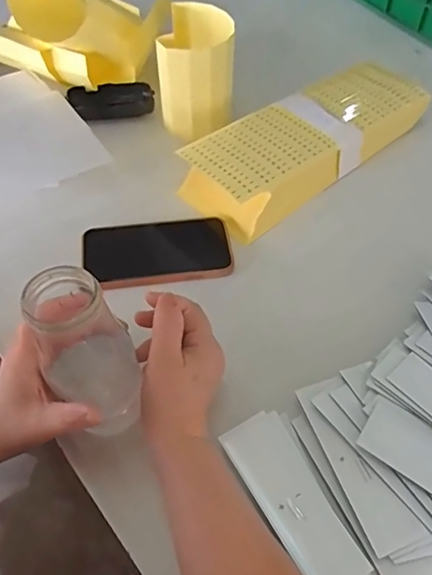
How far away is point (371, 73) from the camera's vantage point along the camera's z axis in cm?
61.8

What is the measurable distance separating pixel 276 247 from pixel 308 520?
0.28 meters

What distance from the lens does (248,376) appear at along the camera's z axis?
41.5 cm

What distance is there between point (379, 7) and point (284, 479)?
0.85m

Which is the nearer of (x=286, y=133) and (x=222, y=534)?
(x=222, y=534)

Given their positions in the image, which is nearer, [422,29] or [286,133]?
[286,133]

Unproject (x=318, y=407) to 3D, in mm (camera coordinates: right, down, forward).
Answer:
(84, 99, 383)

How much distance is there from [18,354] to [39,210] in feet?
0.84

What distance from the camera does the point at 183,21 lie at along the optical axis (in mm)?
618

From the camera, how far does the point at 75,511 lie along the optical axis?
1.09 meters

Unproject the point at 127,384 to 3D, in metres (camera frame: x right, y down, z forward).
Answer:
(-0.068, 0.077, 0.375)

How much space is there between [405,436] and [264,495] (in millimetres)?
120

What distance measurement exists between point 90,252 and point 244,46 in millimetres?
437

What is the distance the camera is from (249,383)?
0.41 metres

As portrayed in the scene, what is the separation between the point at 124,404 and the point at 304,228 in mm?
286

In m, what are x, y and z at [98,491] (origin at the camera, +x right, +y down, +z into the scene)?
(-0.090, 0.158, 0.369)

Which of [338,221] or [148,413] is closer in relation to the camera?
[148,413]

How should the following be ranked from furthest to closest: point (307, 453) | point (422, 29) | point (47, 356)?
1. point (422, 29)
2. point (307, 453)
3. point (47, 356)

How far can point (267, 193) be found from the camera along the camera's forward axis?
0.51 m

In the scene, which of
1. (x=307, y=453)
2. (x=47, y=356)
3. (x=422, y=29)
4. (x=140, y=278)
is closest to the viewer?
(x=47, y=356)

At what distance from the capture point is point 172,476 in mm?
337

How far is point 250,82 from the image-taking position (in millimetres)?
751

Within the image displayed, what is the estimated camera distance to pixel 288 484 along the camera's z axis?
0.35m
